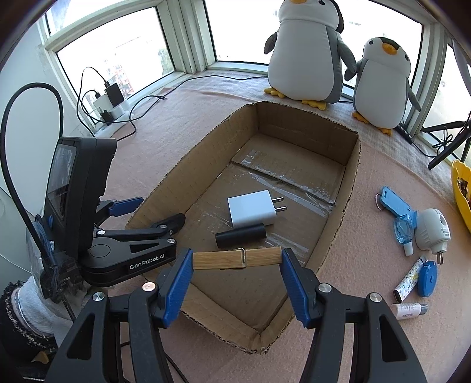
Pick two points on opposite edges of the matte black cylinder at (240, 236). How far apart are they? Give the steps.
Actual span: about 5.1 cm
Edges: (216, 242), (265, 231)
Span in the image = sqrt((265 - 216)^2 + (242 - 231)^2) = 50 px
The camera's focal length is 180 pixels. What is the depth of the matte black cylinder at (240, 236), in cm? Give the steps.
Depth = focal length * actual span / span in the image = 180 * 5.1 / 50 = 18.4 cm
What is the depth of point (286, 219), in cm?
20.0
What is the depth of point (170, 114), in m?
0.372
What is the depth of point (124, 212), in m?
0.203
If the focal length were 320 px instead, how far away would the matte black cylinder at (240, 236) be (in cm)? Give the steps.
Depth = focal length * actual span / span in the image = 320 * 5.1 / 50 = 32.6 cm
